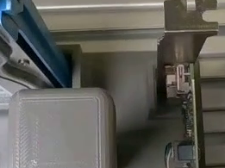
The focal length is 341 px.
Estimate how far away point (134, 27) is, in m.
0.252
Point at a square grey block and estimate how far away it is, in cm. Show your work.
Pixel: (62, 140)
Endpoints: (8, 142), (116, 139)
Apparent size = √((116 - 8)² + (142 - 139)²) = 108 px
True size ≈ 2.9 cm
Depth = focal length · true size / apparent size = 341 · 2.9 / 108 = 9.2 cm
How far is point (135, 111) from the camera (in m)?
0.236
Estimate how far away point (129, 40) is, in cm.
25.0
